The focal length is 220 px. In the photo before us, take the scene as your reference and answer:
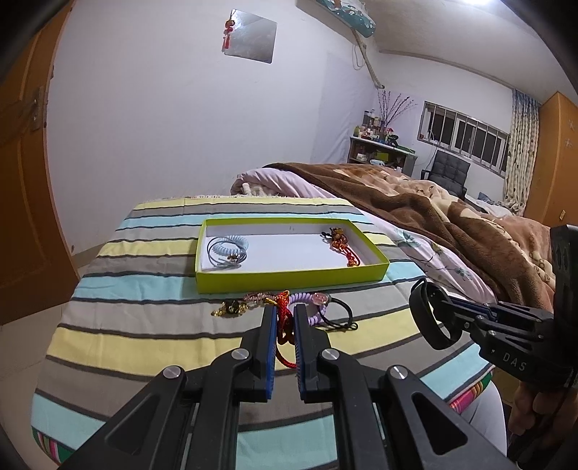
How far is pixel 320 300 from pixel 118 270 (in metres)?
0.30

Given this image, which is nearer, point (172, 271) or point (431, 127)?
point (172, 271)

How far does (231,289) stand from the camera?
27.1 centimetres

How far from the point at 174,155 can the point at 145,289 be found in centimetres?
119.6

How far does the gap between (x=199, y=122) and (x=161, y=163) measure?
0.34 m

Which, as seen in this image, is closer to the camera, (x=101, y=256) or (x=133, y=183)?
(x=101, y=256)

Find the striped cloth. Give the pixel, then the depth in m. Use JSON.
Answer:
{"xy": [145, 336], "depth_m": 0.195}

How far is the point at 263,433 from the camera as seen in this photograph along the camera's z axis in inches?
5.38

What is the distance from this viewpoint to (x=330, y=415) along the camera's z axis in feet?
0.51

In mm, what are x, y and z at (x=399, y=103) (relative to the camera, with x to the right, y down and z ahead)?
(1405, -1853, 2046)

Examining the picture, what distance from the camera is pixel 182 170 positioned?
1.22 metres

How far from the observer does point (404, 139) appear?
220.3 centimetres

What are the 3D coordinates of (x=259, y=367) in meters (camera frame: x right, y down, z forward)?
(-0.009, 0.040, 0.069)

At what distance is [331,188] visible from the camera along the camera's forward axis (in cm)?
79.7

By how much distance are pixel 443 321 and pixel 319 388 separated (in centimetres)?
15.4

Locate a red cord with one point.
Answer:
[284,340]

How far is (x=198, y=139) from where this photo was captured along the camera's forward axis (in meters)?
1.18

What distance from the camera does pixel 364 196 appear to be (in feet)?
2.65

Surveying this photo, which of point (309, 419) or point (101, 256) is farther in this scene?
point (101, 256)

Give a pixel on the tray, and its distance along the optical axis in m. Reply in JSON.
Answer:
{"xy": [289, 280], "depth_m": 0.285}
